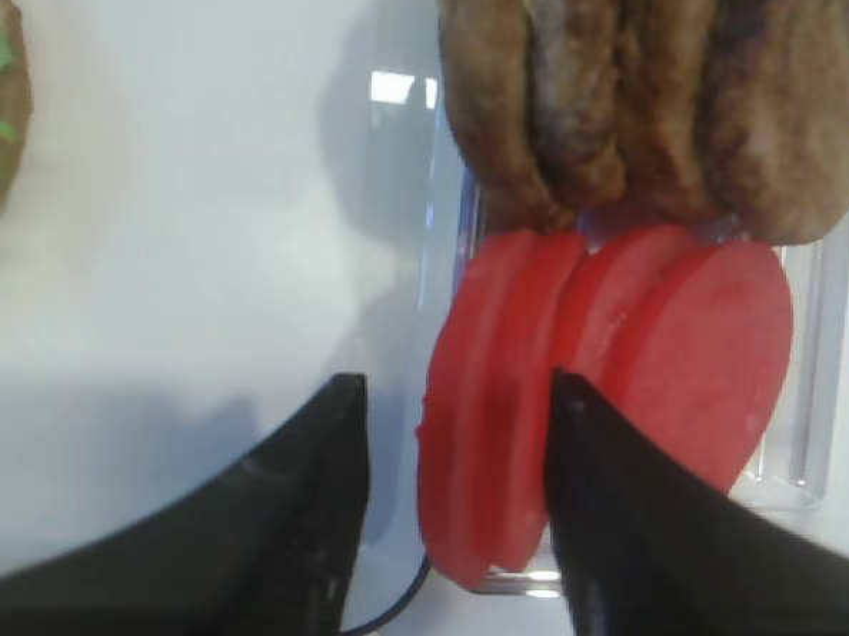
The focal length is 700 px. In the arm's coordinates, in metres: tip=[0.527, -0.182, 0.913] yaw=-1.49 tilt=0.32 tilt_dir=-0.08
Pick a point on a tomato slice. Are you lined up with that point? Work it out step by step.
Tomato slice: at (486, 406)
Going straight down, the gripper lands at: (456, 413)
Error right in the picture ≈ 0.006 m
Error up in the picture ≈ 0.001 m
Picture right, in the arm's axes = (cos(yaw), sin(yaw)) = (cos(-1.49), sin(-1.49)) = (0.081, -0.997)
Picture up, in the arm's axes = (-sin(yaw), cos(yaw)) = (0.997, 0.081)
Move = error right × picture right + error up × picture up = 0.006 × (0.081, -0.997) + 0.001 × (0.997, 0.081) = (0.001, -0.006) m
New position = tip + move = (0.527, -0.182) + (0.001, -0.006) = (0.528, -0.188) m
Distance to move = √(0.001² + (-0.006)²) = 0.006 m
Lined up (within 0.02 m)? 0.006 < 0.02, so yes
